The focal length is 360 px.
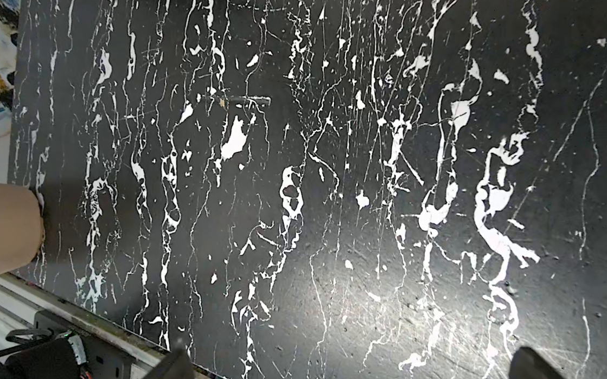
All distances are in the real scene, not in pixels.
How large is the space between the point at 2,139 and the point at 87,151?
0.975 ft

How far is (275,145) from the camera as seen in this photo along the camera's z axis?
0.343m

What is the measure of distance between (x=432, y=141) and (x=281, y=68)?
0.156 m

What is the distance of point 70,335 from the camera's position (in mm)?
516

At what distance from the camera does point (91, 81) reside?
50.6 cm

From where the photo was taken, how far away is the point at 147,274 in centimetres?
45.2

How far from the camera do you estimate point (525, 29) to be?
220 millimetres

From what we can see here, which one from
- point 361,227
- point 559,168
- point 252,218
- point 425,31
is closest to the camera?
point 559,168

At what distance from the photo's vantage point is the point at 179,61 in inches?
16.21

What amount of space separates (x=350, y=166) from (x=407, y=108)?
0.065m

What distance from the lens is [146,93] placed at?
0.444 meters

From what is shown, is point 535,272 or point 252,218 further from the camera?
point 252,218

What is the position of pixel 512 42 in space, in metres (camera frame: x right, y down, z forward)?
(0.143, -0.094, 0.225)

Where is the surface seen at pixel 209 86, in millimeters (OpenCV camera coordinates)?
(-95, -101, 388)

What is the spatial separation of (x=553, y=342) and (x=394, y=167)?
15.2 cm

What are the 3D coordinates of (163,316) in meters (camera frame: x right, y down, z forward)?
(-0.150, 0.128, 0.439)

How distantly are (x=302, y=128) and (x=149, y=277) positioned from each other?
0.831 feet

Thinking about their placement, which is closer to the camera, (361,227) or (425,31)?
(425,31)

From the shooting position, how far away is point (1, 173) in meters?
0.703

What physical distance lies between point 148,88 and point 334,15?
0.248m

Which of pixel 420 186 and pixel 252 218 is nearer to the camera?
pixel 420 186

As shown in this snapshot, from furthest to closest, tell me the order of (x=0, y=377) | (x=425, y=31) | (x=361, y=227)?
(x=0, y=377), (x=361, y=227), (x=425, y=31)

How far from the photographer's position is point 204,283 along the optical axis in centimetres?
40.0
